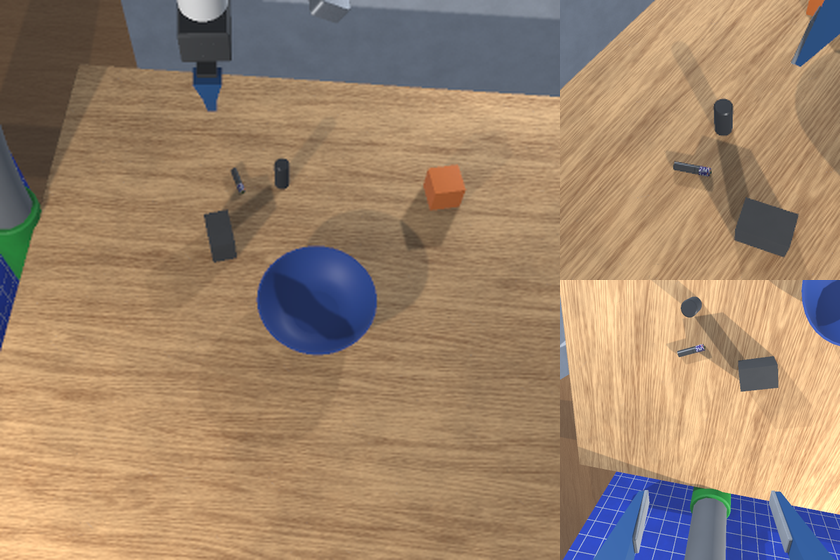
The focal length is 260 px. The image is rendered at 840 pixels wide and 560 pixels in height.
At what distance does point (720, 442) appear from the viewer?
0.498 meters

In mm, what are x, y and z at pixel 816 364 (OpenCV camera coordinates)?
(184, -87, 405)

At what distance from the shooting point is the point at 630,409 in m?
0.486

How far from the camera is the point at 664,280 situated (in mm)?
374

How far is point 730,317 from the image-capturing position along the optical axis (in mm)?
386

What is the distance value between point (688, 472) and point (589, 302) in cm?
35.7

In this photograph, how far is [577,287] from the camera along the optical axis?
0.392 meters

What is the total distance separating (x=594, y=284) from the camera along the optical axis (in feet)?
1.271

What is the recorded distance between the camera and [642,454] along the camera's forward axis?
536 mm

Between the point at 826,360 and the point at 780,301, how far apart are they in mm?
118

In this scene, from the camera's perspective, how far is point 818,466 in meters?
0.498

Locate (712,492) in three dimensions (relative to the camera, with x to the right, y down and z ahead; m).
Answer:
(0.027, 0.154, 0.551)

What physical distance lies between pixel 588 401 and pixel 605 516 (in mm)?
382

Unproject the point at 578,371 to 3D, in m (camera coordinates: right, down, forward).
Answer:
(-0.215, -0.086, 0.461)

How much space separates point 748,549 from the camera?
27.20 inches
